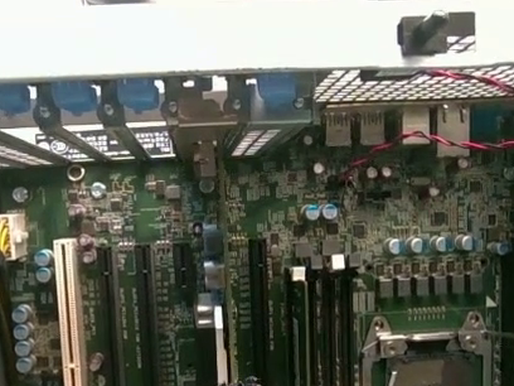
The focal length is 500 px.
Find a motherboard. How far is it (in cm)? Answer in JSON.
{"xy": [301, 271], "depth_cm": 25.5}
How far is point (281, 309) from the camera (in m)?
0.276
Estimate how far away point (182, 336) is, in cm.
27.5
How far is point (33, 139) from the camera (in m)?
0.189
